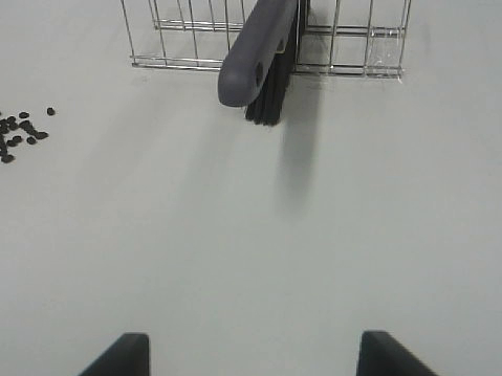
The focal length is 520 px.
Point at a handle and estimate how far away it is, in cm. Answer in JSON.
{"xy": [264, 34], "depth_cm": 38.7}
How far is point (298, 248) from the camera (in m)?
0.43
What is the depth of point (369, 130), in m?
0.51
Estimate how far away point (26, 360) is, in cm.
37.7
